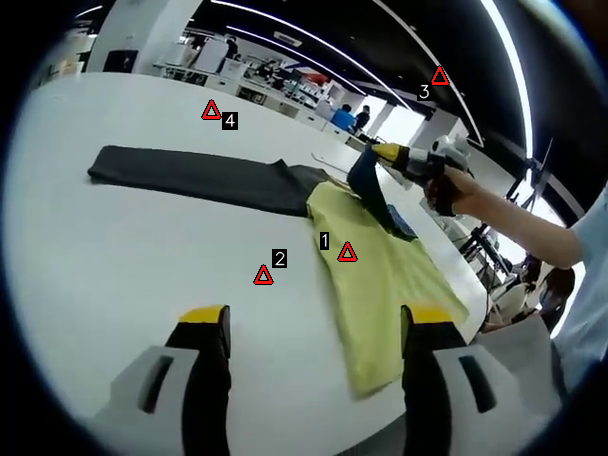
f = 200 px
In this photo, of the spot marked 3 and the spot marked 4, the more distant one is the spot marked 3.
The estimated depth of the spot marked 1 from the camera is 10.0 in.
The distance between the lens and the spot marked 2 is 6.9 in.
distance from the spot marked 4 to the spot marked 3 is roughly 156.8 in
